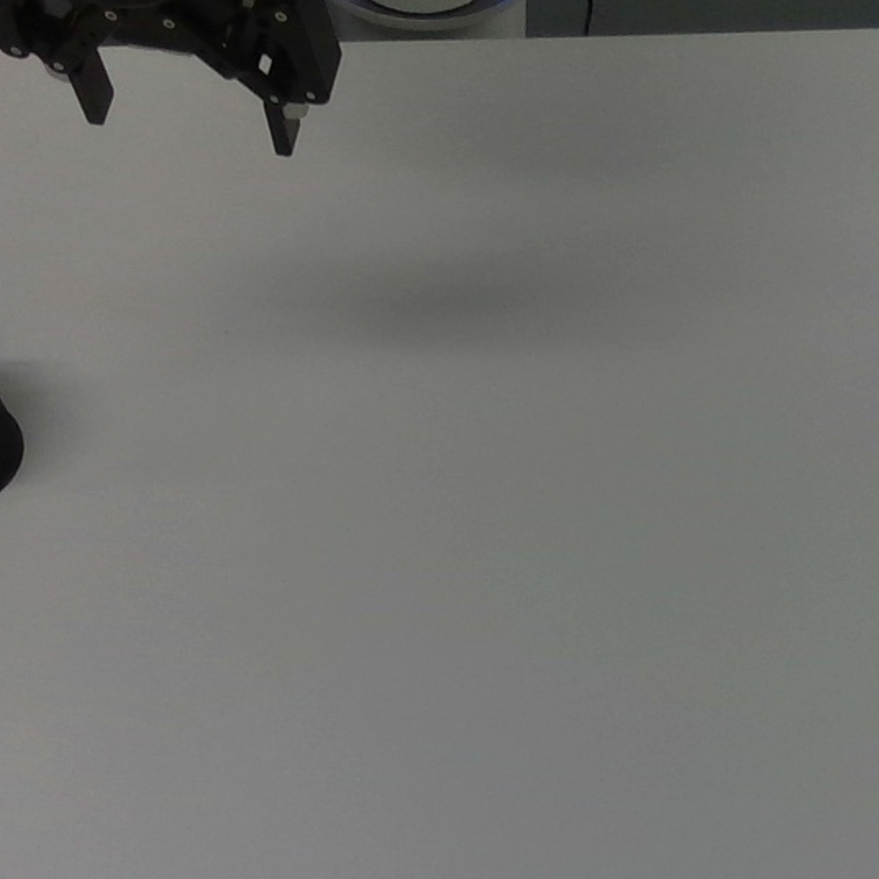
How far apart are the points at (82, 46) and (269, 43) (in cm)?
8.1
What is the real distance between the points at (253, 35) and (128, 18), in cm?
5.3
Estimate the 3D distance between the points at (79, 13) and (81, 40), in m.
0.017
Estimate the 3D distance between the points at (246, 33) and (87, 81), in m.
0.090
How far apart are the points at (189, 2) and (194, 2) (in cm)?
0.2
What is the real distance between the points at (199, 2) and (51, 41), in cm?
9.2
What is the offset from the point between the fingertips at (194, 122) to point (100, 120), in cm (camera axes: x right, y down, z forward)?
-4.4, 0.0, -0.3
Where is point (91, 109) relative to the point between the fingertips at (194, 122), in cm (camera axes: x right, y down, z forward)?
-4.6, -0.2, -1.2
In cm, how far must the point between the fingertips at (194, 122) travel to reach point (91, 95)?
4.8
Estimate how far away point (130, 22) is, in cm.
62.8
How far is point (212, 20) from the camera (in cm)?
61.9
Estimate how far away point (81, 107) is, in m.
0.698
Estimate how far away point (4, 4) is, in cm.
63.1
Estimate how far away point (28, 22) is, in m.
0.658
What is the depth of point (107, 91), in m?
0.704
